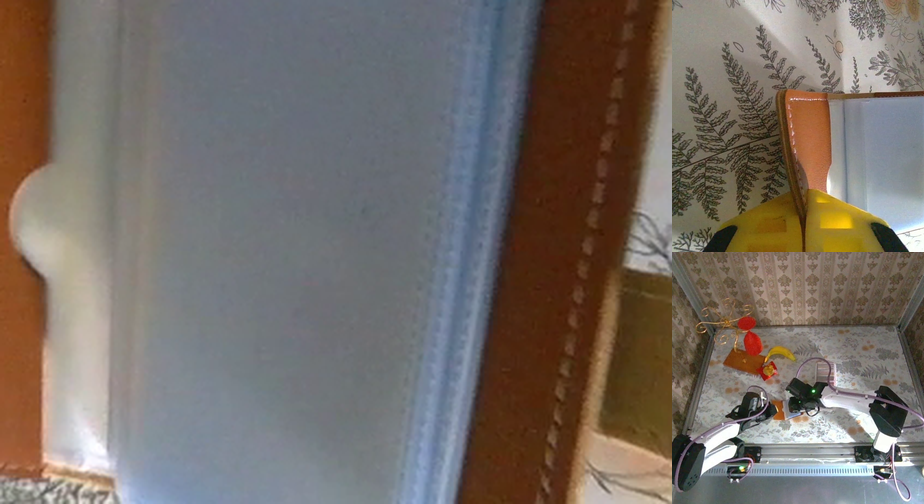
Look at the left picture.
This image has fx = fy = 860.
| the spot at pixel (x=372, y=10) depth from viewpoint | 4 in. |
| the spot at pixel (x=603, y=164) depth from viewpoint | 4 in. |
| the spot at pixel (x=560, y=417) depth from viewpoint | 4 in. |
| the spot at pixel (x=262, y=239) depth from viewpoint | 5 in. |
